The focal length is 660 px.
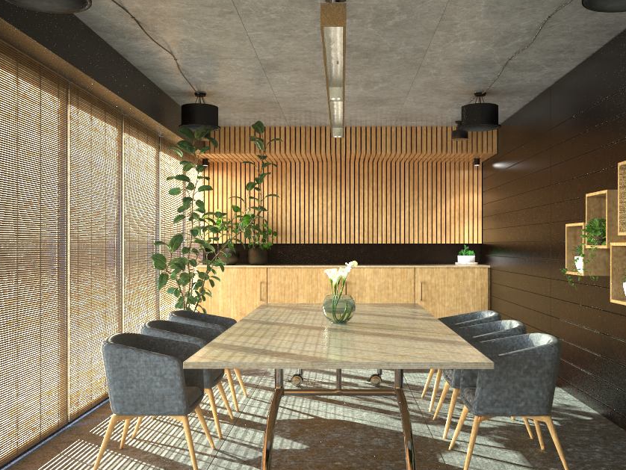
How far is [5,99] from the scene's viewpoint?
488 centimetres

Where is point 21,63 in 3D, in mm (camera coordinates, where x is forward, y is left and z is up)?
(5137, 2211, 1303)

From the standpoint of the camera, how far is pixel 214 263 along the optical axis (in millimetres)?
9597

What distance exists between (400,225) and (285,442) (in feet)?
22.0

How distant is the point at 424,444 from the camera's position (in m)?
5.29

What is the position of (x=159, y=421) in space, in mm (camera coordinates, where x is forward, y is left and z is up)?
(6077, 1399, -1704)

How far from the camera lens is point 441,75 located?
7311mm

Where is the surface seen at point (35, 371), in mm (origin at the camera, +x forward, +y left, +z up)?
(5330, 2200, -1085)

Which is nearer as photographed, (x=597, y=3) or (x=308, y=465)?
(x=597, y=3)

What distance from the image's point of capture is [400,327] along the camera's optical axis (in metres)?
5.46

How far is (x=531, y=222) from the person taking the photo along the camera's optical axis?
850cm

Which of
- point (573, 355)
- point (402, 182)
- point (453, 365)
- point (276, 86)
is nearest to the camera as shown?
point (453, 365)

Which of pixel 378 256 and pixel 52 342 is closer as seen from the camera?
pixel 52 342

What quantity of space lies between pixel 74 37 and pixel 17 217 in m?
1.57

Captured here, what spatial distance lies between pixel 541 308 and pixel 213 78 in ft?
15.7

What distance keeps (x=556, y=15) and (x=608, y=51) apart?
39.2 inches

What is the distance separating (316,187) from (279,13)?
20.7 feet

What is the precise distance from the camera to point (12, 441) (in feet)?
16.2

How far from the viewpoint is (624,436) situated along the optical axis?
17.9 ft

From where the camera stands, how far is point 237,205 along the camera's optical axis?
11712 mm

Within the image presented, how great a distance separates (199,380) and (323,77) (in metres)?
3.81

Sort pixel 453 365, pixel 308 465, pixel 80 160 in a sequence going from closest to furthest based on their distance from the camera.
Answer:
1. pixel 453 365
2. pixel 308 465
3. pixel 80 160

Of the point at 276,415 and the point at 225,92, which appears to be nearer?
the point at 276,415
